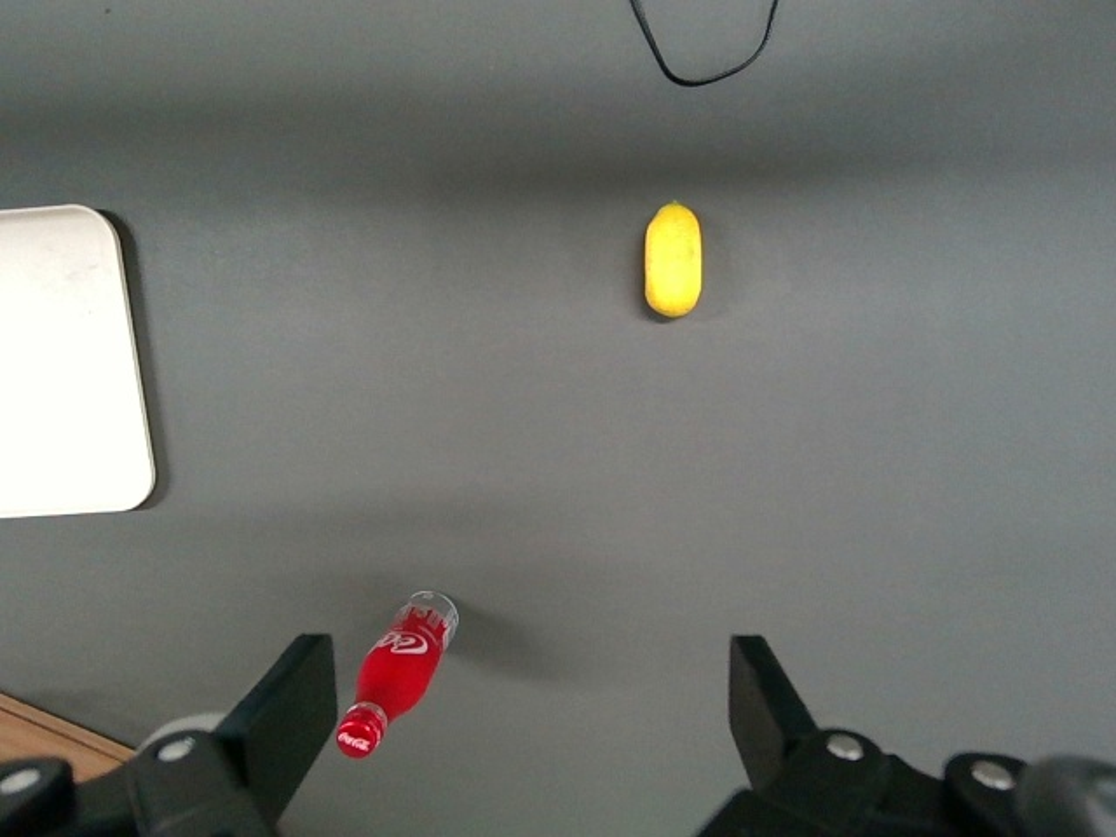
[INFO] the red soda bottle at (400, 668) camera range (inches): 19.0
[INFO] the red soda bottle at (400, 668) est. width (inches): 1.8
